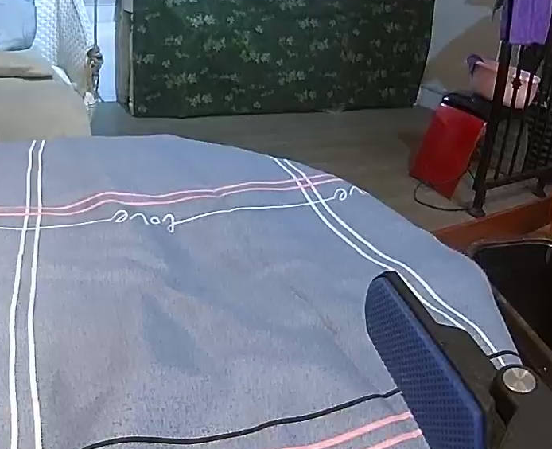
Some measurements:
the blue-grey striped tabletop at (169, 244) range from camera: 43.3 centimetres
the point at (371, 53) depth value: 272.2 centimetres
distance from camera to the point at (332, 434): 25.4 centimetres
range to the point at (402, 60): 284.7 centimetres
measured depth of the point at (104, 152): 60.2 centimetres
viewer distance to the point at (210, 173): 57.8 centimetres
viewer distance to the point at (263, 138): 223.5 centimetres
